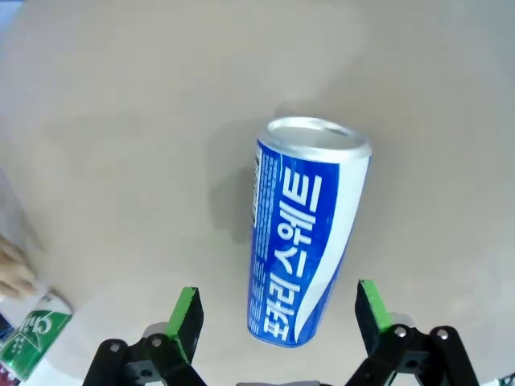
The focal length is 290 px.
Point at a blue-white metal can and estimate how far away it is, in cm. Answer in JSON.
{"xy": [311, 160], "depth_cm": 10.7}
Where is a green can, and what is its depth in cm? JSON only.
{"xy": [33, 338], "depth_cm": 26.0}
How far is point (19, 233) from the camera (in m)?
0.277
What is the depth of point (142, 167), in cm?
18.9
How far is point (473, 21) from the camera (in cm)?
10.1
